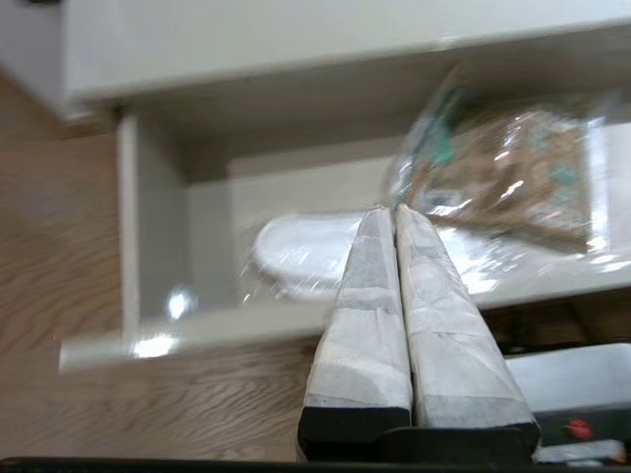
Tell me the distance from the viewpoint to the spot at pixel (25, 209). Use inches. Maybe 46.6 inches.
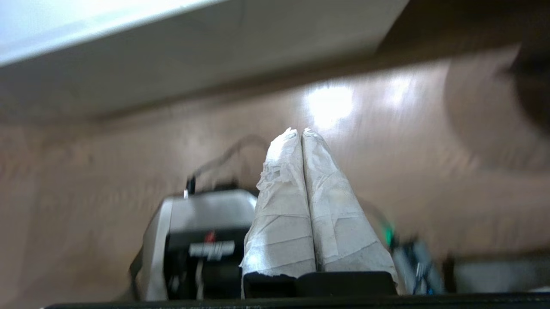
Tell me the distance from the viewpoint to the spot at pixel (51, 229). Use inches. Maybe 49.4 inches.
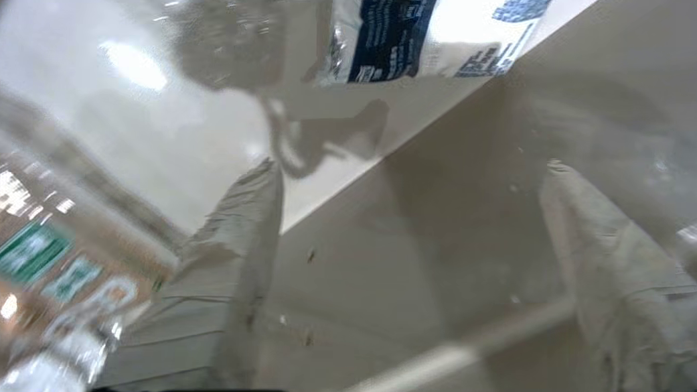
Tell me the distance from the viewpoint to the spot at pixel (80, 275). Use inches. Maybe 12.0 inches.
